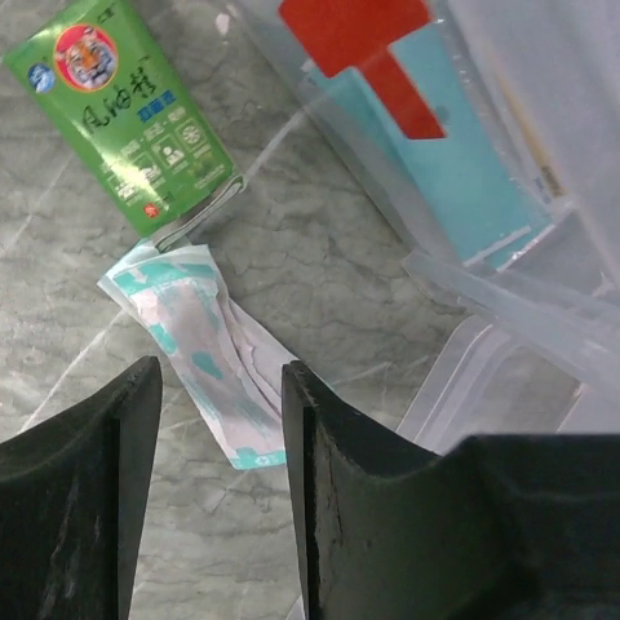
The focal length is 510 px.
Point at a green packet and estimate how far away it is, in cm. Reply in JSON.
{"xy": [94, 70], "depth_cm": 12.4}
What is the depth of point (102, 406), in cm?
10.2
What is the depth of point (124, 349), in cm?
17.0
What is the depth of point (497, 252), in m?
0.137
